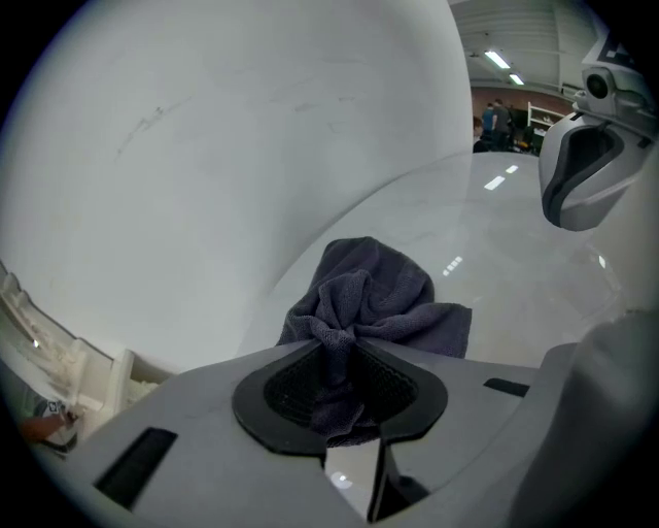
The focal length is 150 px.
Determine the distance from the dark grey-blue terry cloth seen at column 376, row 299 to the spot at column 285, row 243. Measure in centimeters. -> 20.6 cm
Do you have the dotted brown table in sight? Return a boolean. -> false
